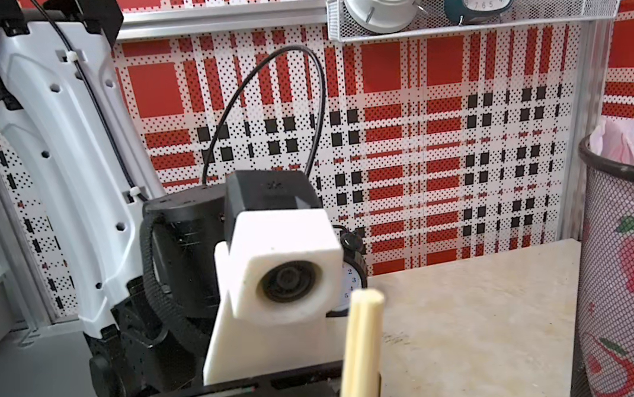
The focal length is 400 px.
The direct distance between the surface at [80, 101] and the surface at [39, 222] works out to 18.9 in.
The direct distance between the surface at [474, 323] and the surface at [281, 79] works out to 18.5 in.
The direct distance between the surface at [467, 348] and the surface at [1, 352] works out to 27.7 in.
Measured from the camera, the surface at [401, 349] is 21.0 in away.
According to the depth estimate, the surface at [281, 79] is 26.7 in from the camera.
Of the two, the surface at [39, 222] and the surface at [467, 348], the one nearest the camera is the surface at [467, 348].
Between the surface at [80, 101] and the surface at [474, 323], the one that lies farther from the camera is the surface at [474, 323].
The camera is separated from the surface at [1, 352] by 24.6 in.
